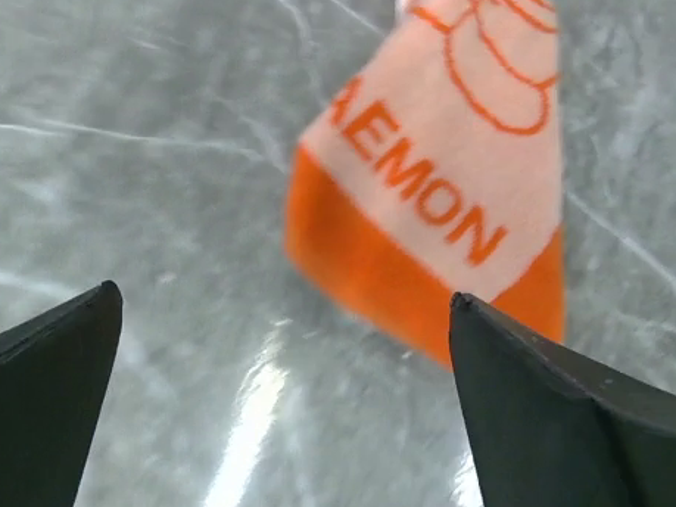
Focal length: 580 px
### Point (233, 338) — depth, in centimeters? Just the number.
36

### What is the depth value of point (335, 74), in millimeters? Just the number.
370

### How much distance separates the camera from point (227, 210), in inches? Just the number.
14

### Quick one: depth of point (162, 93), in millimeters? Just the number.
371

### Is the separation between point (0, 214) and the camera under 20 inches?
Yes.

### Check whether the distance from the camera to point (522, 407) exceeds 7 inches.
No.

